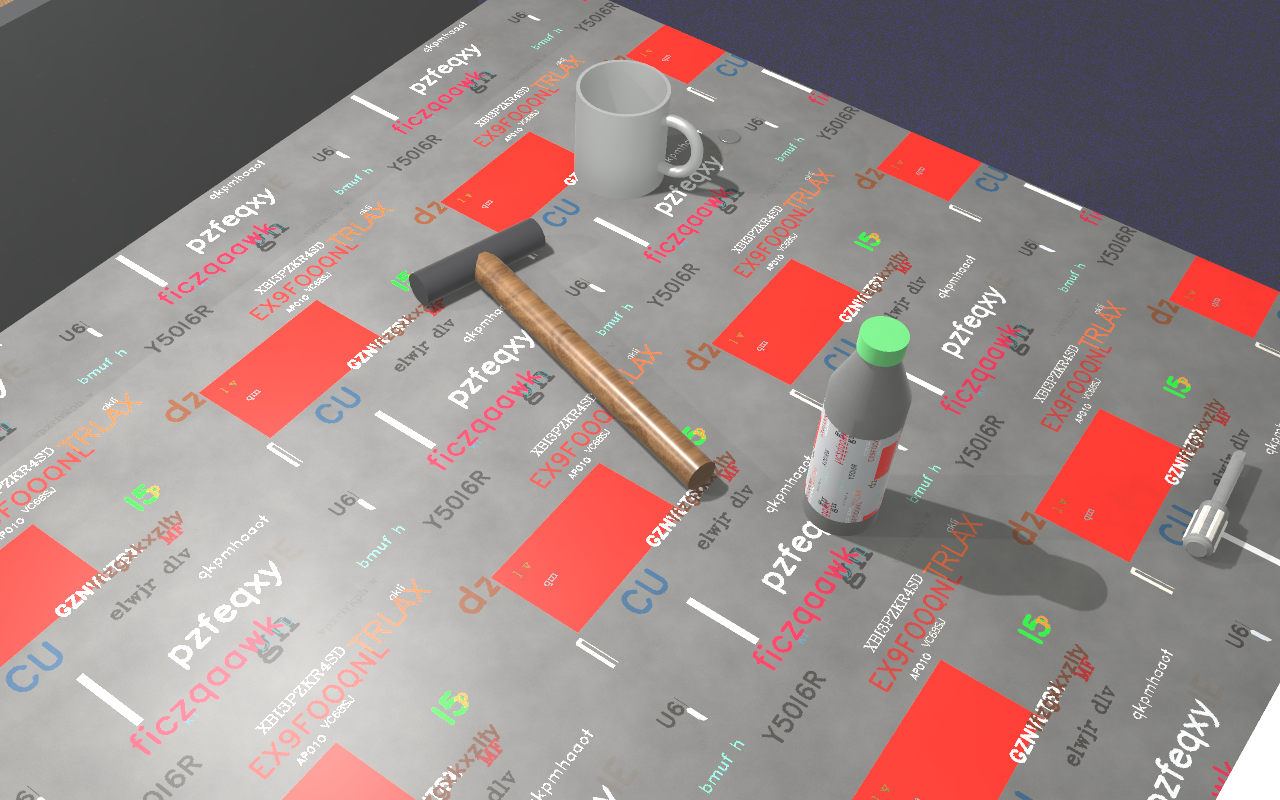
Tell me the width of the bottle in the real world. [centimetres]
5.0 cm
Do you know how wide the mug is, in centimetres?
9.8 cm
